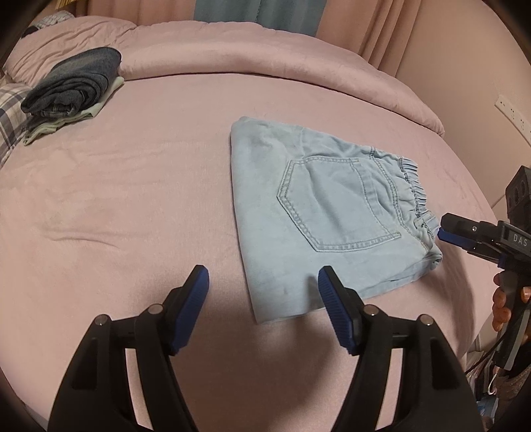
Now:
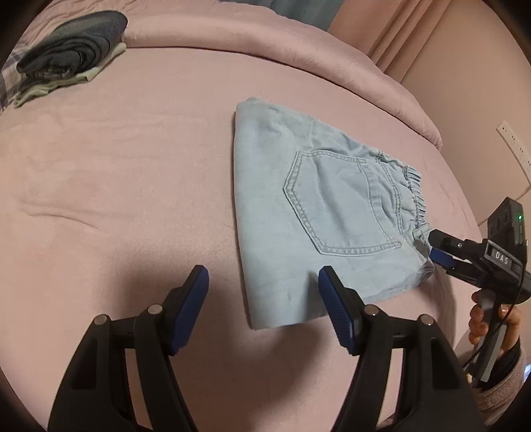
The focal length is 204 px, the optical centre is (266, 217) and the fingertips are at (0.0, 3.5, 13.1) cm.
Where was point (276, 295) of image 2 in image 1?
[273, 291]
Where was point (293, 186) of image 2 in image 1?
[286, 192]
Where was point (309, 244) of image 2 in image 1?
[305, 244]
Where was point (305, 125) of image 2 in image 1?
[295, 135]
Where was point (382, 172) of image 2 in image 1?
[376, 168]
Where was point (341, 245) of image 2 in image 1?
[337, 242]
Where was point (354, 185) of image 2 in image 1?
[348, 184]
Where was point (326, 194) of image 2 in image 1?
[320, 197]
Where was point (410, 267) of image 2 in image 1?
[411, 256]
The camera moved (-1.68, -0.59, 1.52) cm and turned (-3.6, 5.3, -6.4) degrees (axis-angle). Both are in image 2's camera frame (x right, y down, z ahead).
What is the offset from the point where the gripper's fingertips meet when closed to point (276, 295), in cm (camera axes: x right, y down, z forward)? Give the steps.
Same point in image 1: (273, 291)
Lens distortion: small
Without the rotation = (273, 291) rotated by (3.6, -5.3, 6.4) degrees = (247, 276)
Disparity in x = 247 - 276 = -29 px
Pixels from centre = 247 - 266 = -19 px
Depth = (focal length · move right - pixels from centre · move ahead) / disparity = (204 · (-1.68) - (-19) · 1.52) / (-29) = (-342.72 - (-28.88)) / (-29) = -313.84 / (-29) = 10.8 cm
Right of the camera ≈ 0.6 cm
Down from the camera ≈ 4.4 cm
From the fingertips = (right, down, depth) - fingertips = (0.6, 4.4, 10.8) - (0.0, 3.5, 13.1) = (0.6, 0.9, -2.3) cm
Would the fingertips close on that exact spot? yes
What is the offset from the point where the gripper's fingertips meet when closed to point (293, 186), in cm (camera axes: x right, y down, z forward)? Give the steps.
Same point in image 1: (286, 192)
Lens distortion: small
Without the rotation = (286, 192) rotated by (3.6, -5.3, 6.4) degrees = (271, 180)
Disparity in x = 271 - 293 = -22 px
Pixels from centre = 271 - 266 = 5 px
Depth = (focal length · move right - pixels from centre · move ahead) / disparity = (204 · (-1.68) - 5 · 1.52) / (-22) = (-342.72 - 7.6) / (-22) = -350.32 / (-22) = 15.9 cm
Right of the camera = (x - centre x) · depth / focal length = (293 - 266) · 15.9 / 204 = 2.1 cm
Down from the camera = (y - centre y) · depth / focal length = (186 - 217) · 15.9 / 204 = -2.4 cm
From the fingertips = (right, down, depth) - fingertips = (2.1, -2.4, 15.9) - (0.0, 3.5, 13.1) = (2.1, -5.9, 2.8) cm
Would the fingertips close on that exact spot? no
